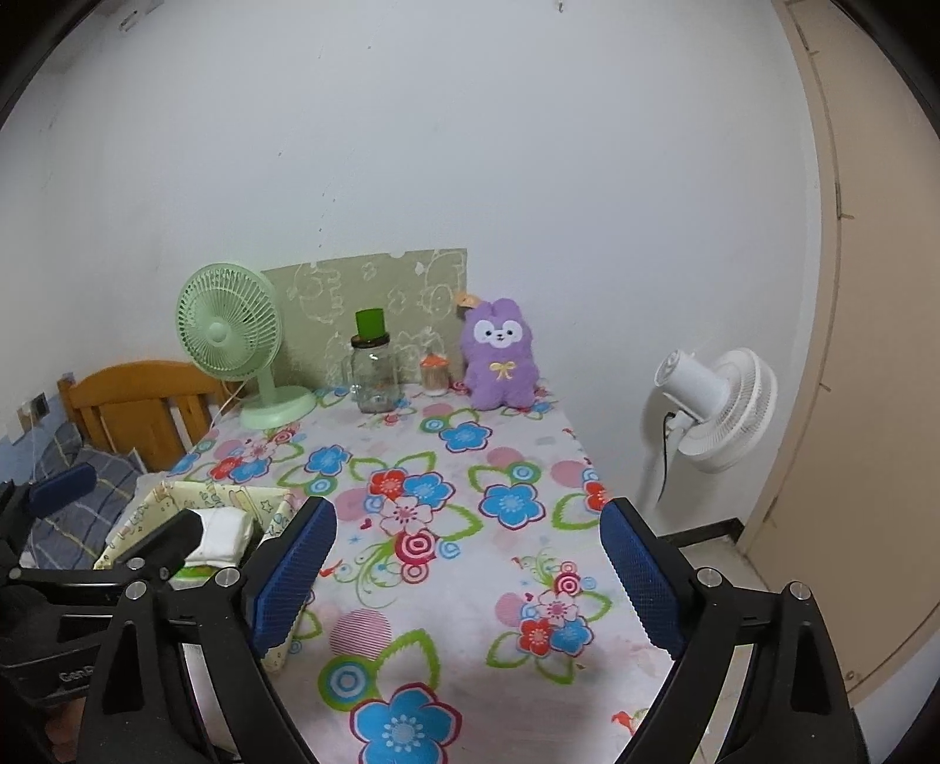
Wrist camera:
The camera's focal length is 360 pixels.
Operator: If the robot picked up the purple plush rabbit, would it need to carry it left or right to reach the white floor fan?
Robot: right
Operator: Destination is the purple plush rabbit. Moving the white towel at (227, 526) there: closer to the camera or farther from the camera?
Robot: farther
Operator: Estimate the width of the purple plush rabbit: is it below 10 cm?
Robot: no
